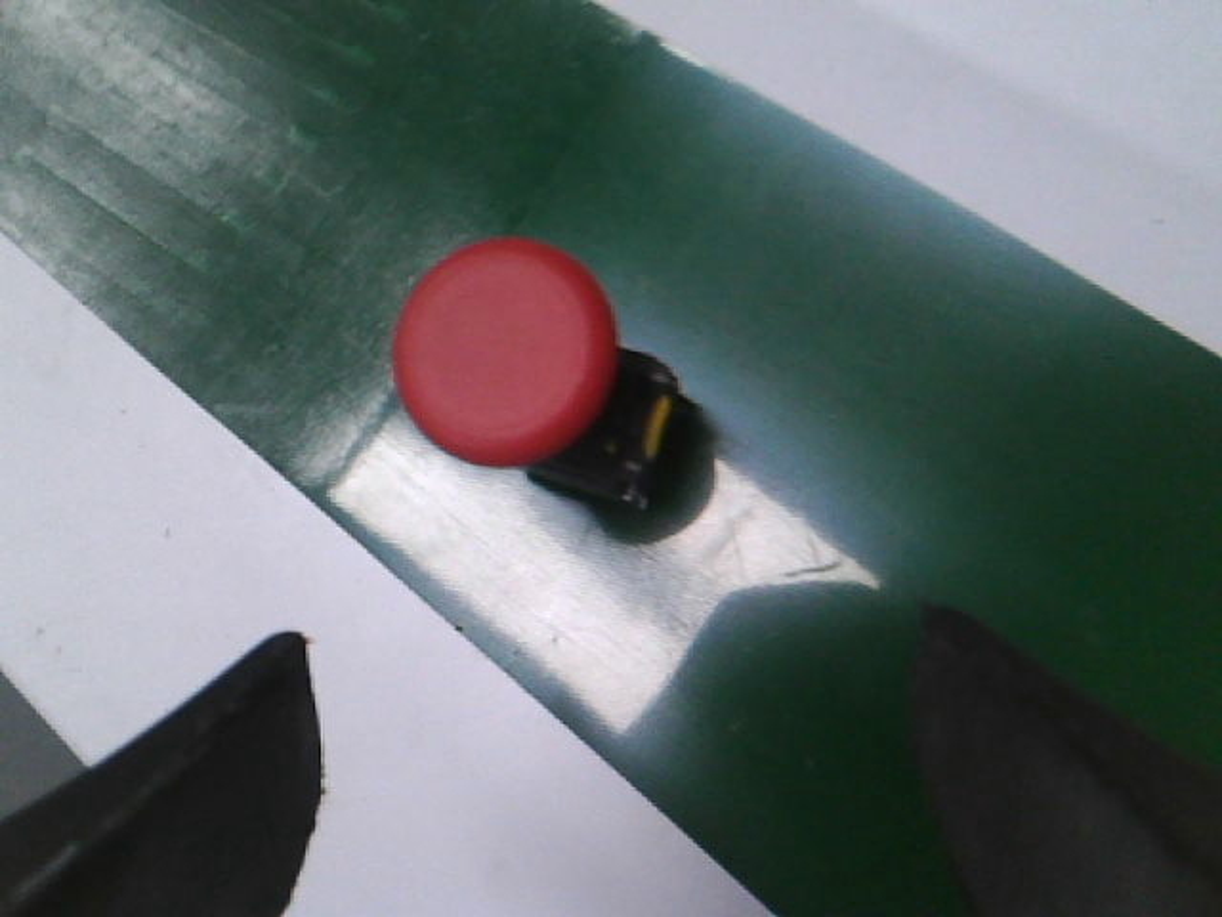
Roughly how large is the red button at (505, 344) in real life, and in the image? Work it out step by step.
Physical size ≈ 2.9 cm
Edges: (505, 239), (505, 465)
Size in the image = 465 − 239 = 226 px
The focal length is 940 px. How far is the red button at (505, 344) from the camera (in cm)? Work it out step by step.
Distance from the camera = focal length × physical size ÷ size in the image = 940 × 2.9 ÷ 226 = 12.1 cm
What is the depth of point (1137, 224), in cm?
27.2
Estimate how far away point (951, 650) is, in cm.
10.1
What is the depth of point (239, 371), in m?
0.246
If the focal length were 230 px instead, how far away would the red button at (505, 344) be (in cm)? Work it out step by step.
Distance from the camera = focal length × physical size ÷ size in the image = 230 × 2.9 ÷ 226 = 3.0 cm
